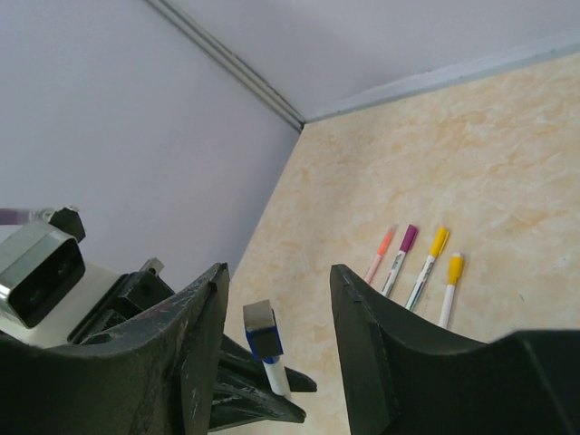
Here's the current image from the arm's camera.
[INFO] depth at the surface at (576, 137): 0.409 metres
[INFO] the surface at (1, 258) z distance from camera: 0.165 metres
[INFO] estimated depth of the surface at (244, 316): 0.146 metres
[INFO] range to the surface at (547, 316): 0.346 metres
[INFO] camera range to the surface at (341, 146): 0.753 metres
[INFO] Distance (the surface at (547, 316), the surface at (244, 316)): 0.343 metres
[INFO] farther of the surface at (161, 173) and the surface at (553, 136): the surface at (161, 173)
